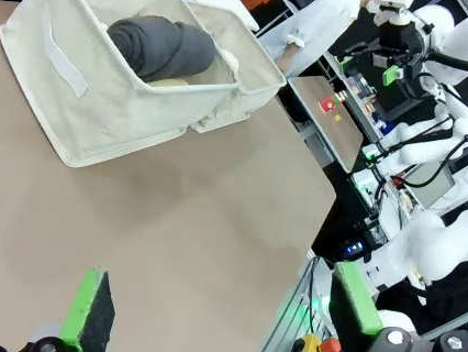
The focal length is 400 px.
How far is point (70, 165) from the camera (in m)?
0.431
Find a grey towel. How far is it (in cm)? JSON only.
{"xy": [163, 45], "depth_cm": 45.5}
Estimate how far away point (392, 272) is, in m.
0.950
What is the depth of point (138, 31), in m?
0.428
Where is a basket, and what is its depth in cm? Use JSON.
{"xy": [86, 61], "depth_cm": 38.5}
